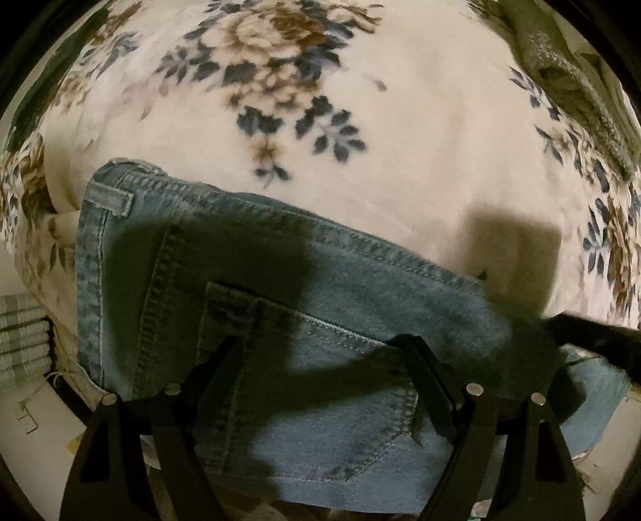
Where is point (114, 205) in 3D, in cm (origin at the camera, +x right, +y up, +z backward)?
(-13.0, 4.0, -10.9)

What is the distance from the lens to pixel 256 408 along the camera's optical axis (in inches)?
4.47

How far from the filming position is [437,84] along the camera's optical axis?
13.3 cm

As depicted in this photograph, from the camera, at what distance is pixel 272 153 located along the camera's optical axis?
0.14 metres

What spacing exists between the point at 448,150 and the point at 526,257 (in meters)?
0.10

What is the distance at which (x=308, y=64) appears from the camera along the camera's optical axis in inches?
5.25

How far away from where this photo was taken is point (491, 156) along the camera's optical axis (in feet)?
0.44

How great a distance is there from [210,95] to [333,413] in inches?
8.72

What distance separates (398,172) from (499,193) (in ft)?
0.26

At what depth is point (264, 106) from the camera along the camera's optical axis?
134 mm

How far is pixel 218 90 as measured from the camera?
0.434 feet

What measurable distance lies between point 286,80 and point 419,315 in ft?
0.57

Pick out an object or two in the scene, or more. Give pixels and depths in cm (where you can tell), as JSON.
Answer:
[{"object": "jeans", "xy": [281, 305], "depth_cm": 11.4}, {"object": "floral blanket", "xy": [421, 152], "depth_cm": 13.5}, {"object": "grey-green cloth", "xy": [577, 80]}, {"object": "back pocket", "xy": [321, 381], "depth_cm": 11.3}]

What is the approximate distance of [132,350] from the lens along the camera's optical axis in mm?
113

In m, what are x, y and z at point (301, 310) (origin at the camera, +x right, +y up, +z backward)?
(-0.010, -0.019, -0.114)
